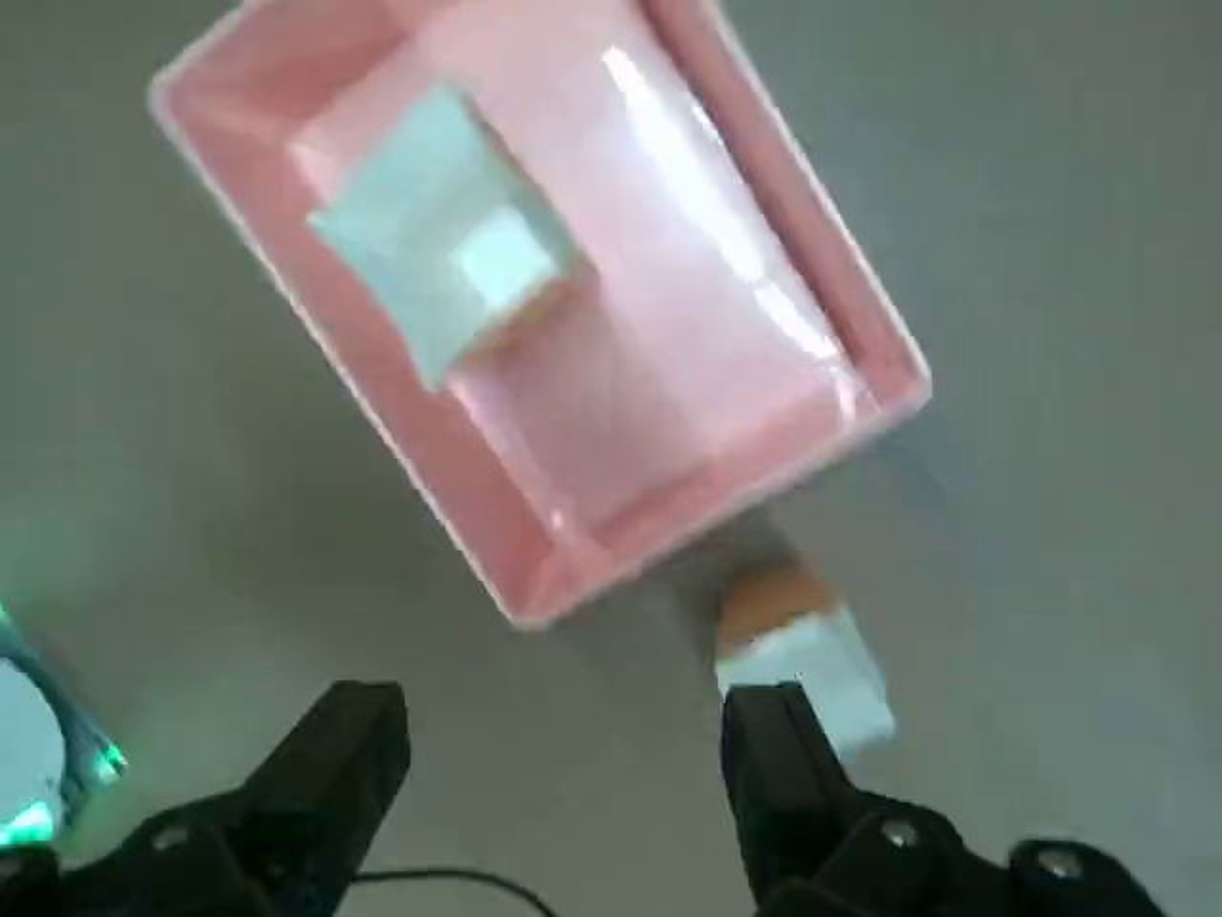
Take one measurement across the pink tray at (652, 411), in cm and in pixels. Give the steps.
Physical span ≈ 23.8 cm
Opposite edges: (329, 356), (766, 98)
Apparent span = sqrt((766 - 329)^2 + (356 - 98)^2) = 507 px
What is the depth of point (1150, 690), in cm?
45.8
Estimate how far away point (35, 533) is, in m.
0.521
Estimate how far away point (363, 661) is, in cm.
51.4
